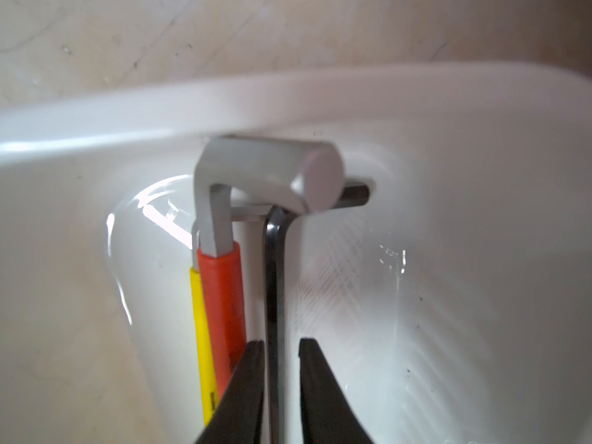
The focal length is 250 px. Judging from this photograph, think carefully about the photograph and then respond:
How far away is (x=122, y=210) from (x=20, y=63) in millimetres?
53

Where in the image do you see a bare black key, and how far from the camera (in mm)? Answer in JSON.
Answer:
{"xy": [275, 277], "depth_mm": 106}

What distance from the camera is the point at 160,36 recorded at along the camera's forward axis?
78mm

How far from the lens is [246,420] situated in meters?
0.061

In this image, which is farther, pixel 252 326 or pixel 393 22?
pixel 252 326

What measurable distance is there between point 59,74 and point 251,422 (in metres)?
0.115

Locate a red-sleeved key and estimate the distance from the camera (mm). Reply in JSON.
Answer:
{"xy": [222, 291], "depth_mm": 75}

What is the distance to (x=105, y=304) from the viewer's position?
100 millimetres

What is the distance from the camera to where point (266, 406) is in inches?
4.80

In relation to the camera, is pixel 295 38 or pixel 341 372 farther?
pixel 341 372

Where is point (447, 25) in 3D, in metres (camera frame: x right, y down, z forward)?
(0.055, -0.067, 0.095)

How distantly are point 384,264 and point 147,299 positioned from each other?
108 millimetres

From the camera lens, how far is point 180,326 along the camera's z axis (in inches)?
4.36

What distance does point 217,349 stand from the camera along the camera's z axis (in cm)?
8.2

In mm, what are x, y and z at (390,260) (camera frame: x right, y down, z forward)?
(44, 17, 122)

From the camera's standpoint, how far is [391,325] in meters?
0.134

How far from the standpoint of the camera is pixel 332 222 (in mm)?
110

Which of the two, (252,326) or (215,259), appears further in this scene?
(252,326)

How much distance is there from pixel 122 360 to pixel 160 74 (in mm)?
119

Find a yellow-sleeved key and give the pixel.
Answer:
[198,307]
